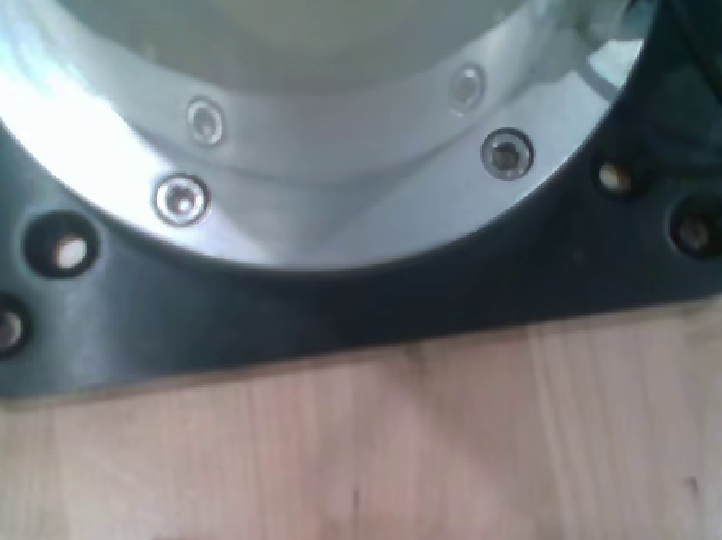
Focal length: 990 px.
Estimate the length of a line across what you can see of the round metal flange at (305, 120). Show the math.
Real span ≈ 9.6 cm
Edge pixels: (0, 120), (601, 120)
Span in pixels = 601 − 0 = 601 px
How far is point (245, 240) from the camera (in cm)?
15.7
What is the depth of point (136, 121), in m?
0.125
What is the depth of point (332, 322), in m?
0.162
